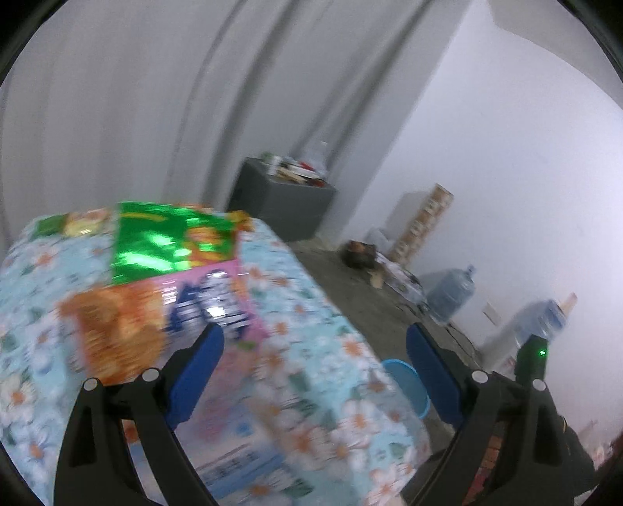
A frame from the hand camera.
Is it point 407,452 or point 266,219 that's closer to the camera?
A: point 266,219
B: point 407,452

B

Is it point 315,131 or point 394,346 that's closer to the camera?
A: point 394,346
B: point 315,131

A

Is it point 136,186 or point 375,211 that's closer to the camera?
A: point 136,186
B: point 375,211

A

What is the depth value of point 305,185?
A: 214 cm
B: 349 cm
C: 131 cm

C

